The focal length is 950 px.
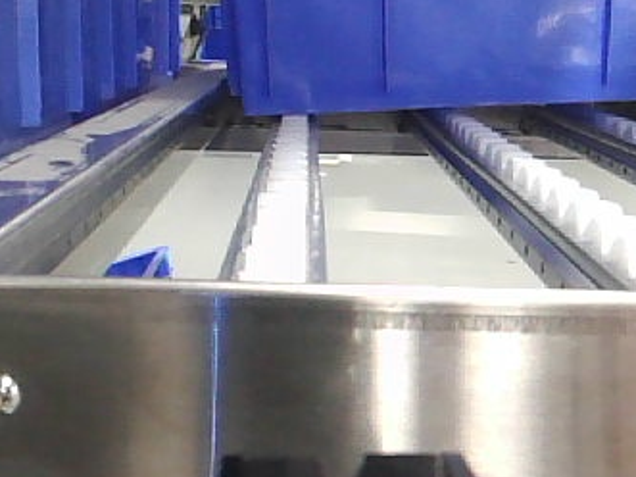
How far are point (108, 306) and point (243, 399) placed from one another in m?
0.036

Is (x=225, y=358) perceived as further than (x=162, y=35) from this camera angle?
No

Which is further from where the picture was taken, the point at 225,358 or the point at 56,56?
the point at 56,56

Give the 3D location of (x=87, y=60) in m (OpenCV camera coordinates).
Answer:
(-0.170, -0.131, 0.712)

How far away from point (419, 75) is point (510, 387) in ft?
2.096

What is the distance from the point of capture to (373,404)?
0.214 metres

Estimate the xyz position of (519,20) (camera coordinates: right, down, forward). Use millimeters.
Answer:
(173, -188, 823)

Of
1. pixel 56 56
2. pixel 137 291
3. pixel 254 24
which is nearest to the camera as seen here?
pixel 137 291

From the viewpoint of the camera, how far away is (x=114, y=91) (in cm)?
82.8

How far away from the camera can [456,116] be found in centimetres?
81.3

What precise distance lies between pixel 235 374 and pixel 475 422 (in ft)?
0.182

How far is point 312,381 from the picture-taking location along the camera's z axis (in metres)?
0.213

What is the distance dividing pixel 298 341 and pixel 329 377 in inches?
0.43

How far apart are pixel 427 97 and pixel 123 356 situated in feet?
2.150

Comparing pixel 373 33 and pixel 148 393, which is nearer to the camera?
pixel 148 393

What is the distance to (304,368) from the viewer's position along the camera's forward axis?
0.213 metres

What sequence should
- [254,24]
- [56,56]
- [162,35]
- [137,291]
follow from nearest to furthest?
[137,291], [56,56], [254,24], [162,35]

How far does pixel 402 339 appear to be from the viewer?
21.3 cm

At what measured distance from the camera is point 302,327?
0.694 feet

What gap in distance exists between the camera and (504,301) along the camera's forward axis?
8.41 inches

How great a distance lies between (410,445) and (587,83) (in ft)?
2.271

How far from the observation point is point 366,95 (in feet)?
2.717

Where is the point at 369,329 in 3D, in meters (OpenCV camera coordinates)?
(0.012, 0.021, 0.212)
